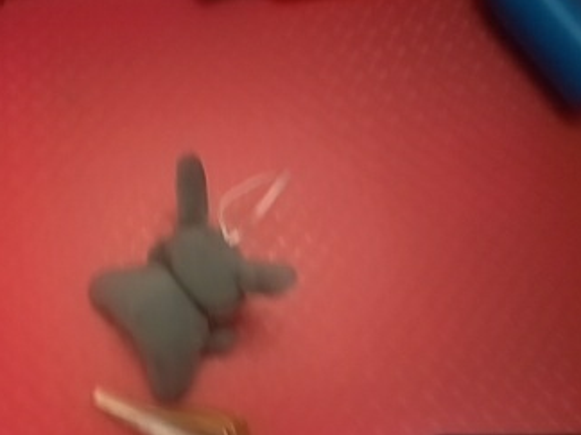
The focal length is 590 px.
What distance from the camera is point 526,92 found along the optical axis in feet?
1.006

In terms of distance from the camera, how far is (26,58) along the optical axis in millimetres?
275

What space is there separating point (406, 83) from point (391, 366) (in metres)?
0.132

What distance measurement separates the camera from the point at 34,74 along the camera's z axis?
0.897 ft

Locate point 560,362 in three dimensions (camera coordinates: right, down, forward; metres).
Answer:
(0.116, 0.062, 0.271)

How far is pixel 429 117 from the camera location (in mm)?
295

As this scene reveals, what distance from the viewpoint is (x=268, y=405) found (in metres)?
0.246

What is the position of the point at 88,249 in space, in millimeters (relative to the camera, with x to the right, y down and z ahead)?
(-88, 13, 253)

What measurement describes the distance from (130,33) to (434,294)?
0.187 m

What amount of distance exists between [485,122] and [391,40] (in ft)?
0.192

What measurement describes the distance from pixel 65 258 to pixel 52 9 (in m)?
0.128

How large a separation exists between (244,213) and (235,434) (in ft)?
0.319

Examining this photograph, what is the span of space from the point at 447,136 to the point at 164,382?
6.74 inches

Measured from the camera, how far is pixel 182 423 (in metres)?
0.224

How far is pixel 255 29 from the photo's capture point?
0.970ft

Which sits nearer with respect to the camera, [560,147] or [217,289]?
[217,289]

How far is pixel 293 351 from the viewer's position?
0.254m

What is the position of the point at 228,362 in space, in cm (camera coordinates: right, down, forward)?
(-2.5, 6.1, 24.8)

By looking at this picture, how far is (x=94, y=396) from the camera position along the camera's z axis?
0.762 ft

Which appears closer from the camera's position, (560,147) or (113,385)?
(113,385)

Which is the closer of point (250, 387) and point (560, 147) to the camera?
point (250, 387)
